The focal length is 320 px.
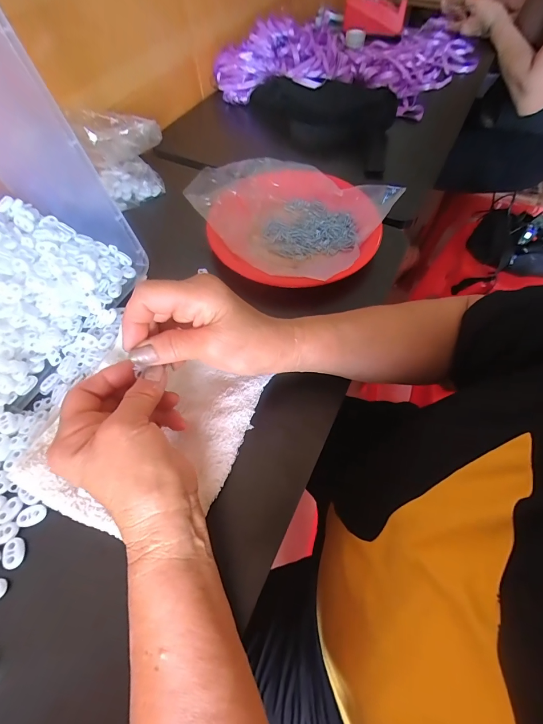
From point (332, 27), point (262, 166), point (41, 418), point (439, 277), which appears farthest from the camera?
point (439, 277)

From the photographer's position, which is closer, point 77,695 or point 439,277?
point 77,695

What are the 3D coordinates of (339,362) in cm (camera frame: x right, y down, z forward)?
(6.1, 0.1, 29.2)

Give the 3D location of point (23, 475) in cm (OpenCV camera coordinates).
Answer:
(-21.1, 9.7, 27.7)

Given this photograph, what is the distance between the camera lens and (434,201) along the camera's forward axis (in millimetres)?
1059

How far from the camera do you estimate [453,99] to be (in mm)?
762

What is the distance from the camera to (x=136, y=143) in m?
0.484

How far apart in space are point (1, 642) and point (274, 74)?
85.4 cm

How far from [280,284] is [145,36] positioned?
57.8 cm

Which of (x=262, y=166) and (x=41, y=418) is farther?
(x=262, y=166)

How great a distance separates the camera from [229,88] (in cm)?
63.4

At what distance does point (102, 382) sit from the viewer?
0.242m

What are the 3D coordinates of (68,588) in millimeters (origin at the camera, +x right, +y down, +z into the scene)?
(-174, 194, 278)

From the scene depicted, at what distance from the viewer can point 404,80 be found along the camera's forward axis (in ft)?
2.246

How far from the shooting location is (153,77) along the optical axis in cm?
65.2

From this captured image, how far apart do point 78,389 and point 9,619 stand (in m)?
0.194

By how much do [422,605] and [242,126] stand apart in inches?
31.95

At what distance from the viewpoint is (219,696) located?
18.1cm

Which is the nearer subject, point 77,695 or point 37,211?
point 77,695

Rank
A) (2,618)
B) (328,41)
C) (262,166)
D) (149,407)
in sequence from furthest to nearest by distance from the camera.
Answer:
(328,41) → (262,166) → (2,618) → (149,407)

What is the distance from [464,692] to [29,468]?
331mm

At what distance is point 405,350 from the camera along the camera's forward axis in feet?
1.024

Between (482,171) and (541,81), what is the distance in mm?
233
